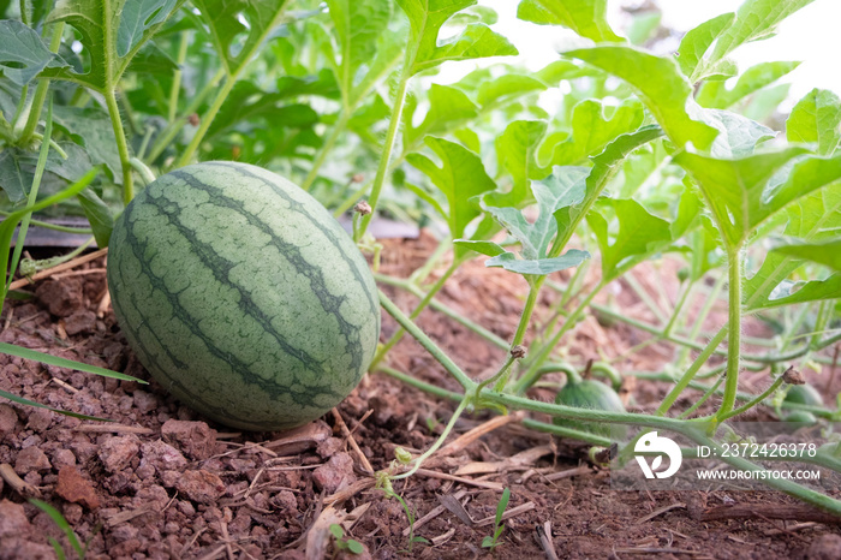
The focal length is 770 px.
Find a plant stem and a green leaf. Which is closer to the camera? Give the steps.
Plant stem: pixel (733, 332), depth ≈ 56.5 cm
Green leaf: pixel (654, 89), depth ≈ 49.1 cm
Depths: 49.1 < 56.5
Closer to the camera: green leaf
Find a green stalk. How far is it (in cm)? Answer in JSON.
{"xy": [31, 198], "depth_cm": 57.9}
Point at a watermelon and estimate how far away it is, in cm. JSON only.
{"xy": [242, 296], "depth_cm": 57.8}
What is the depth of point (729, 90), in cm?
80.2
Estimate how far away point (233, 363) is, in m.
0.579
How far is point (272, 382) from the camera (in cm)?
59.0
